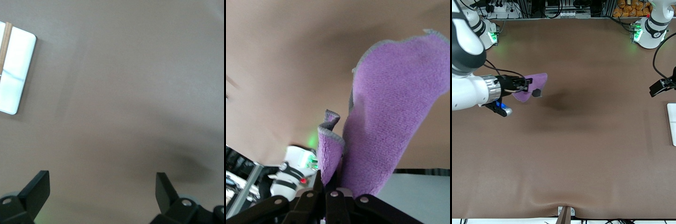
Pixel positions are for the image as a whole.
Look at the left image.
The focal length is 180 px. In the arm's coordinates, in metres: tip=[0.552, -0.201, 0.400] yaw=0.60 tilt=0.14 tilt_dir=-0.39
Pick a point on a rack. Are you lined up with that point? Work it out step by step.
Rack: pixel (1, 70)
Where the gripper would land: (101, 108)
Gap right in the picture ≈ -0.229 m
Gap up in the picture ≈ 0.115 m
Picture right, in the arm's axes = (cos(yaw), sin(yaw)) = (cos(0.60), sin(0.60)) = (0.825, 0.565)
Picture up, in the arm's axes = (-sin(yaw), cos(yaw)) = (-0.565, 0.825)
Move = gap right × picture right + gap up × picture up = -0.229 × (0.825, 0.565) + 0.115 × (-0.565, 0.825) = (-0.254, -0.035) m
New position = tip + move = (0.552, -0.201) + (-0.254, -0.035) = (0.298, -0.236) m
Length of the move = √((-0.254)² + (-0.035)²) = 0.256 m
Lined up (within 0.02 m)? 0.256 ≥ 0.02, so no
